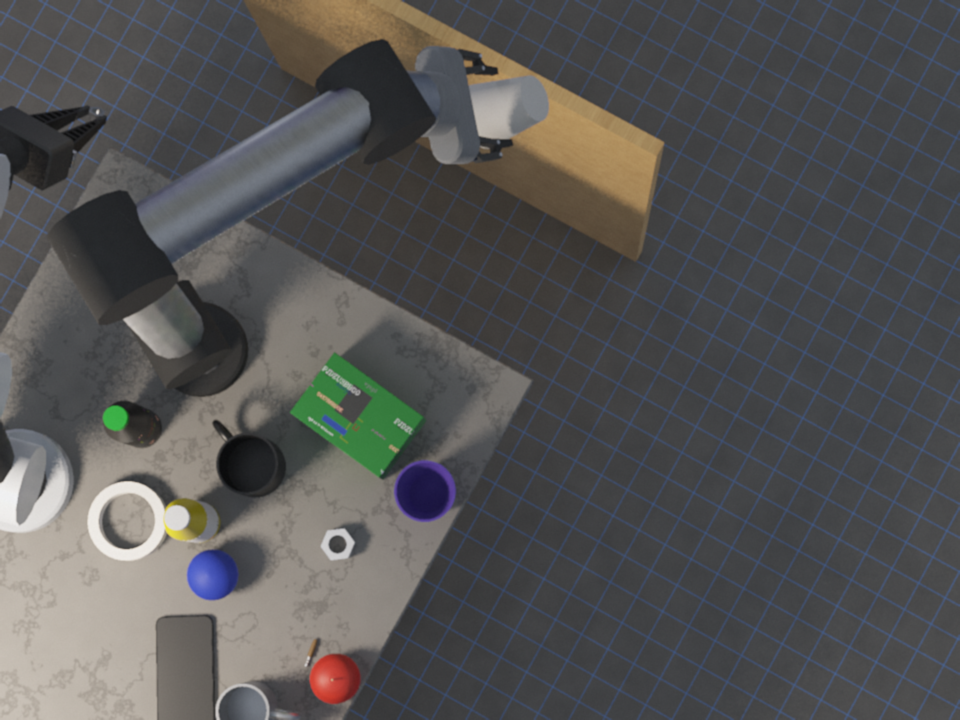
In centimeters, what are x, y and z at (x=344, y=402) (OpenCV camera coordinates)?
(-17.6, 5.5, 278.0)

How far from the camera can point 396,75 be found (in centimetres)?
233.1

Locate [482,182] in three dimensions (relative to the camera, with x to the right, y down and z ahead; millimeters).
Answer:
(4, -294, 3543)

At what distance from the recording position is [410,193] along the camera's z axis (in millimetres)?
3546

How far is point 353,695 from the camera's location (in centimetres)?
276.5

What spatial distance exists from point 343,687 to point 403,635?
28.53 inches

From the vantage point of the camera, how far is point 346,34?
2.993 meters

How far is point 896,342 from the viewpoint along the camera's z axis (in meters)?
3.485

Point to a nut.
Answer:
(328, 540)

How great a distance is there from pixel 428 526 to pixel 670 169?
0.969 metres

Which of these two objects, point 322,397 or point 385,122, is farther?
point 322,397

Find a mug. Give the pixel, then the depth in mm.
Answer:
[249,463], 2834 mm

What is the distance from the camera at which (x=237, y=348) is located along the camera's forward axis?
2820 millimetres

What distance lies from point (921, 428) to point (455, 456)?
3.230ft

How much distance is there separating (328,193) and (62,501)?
922mm

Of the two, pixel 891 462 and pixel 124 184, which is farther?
pixel 891 462

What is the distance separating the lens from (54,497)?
2.809 meters

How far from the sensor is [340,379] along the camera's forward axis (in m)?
2.784

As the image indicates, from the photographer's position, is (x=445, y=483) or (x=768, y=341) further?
(x=768, y=341)
